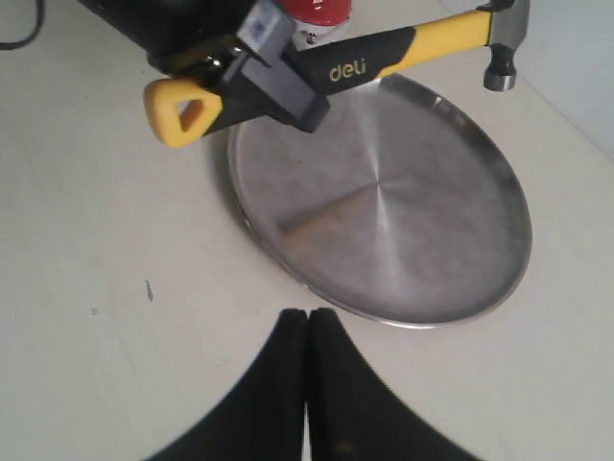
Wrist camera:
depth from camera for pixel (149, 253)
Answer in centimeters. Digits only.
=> 30.7
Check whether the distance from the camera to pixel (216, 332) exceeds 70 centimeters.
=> No
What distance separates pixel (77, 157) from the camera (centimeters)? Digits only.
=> 32.9
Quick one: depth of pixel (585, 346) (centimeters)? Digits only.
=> 36.9
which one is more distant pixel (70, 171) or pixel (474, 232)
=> pixel (474, 232)
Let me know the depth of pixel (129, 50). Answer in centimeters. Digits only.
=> 39.6
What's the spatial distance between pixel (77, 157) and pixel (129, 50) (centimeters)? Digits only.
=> 11.8
